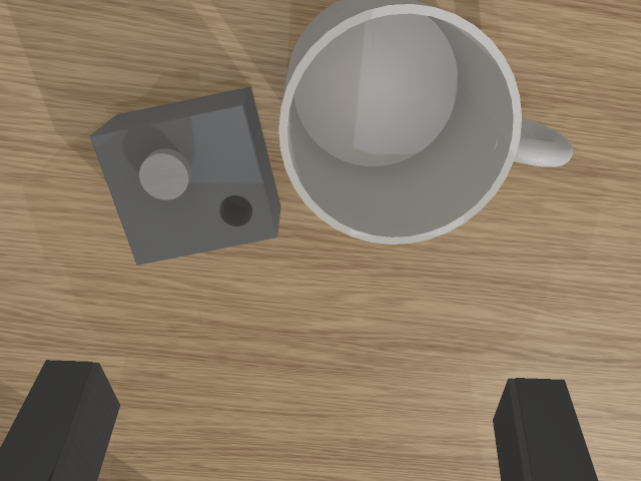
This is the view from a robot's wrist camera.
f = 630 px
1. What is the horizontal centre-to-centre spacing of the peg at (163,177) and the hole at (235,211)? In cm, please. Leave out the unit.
3.5
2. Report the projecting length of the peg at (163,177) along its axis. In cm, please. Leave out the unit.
0.8
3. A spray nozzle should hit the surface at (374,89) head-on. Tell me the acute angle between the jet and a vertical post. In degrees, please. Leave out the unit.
0
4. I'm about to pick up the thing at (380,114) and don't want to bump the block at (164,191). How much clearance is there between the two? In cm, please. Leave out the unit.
1.6
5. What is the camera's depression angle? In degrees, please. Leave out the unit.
66
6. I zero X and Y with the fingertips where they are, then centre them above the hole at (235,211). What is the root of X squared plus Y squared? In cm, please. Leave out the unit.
3.9
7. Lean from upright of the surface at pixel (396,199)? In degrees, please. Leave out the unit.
0
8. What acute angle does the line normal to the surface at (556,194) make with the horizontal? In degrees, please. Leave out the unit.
90
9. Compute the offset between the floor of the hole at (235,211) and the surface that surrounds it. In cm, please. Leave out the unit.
2.7
